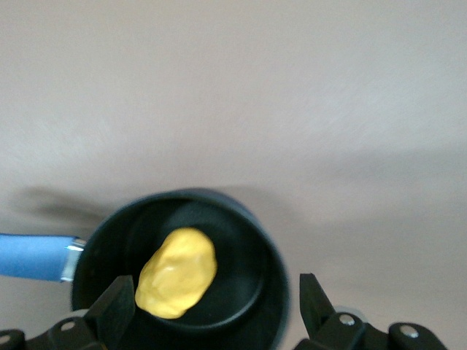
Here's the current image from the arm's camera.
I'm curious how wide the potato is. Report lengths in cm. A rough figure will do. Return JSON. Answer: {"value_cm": 6}
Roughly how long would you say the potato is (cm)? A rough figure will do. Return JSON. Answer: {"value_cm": 8}
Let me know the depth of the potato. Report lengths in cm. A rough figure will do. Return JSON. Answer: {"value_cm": 23}
